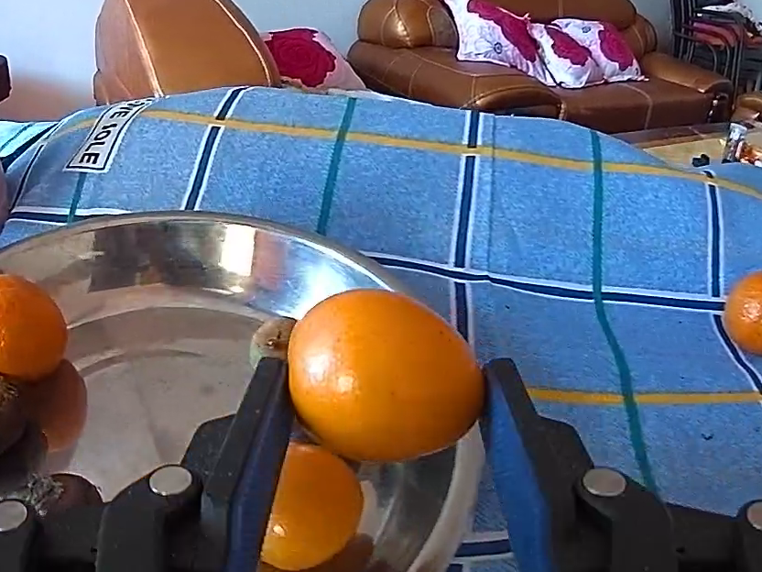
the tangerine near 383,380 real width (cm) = 4
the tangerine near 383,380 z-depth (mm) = 101
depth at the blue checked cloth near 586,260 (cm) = 30
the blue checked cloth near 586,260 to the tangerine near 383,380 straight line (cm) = 23
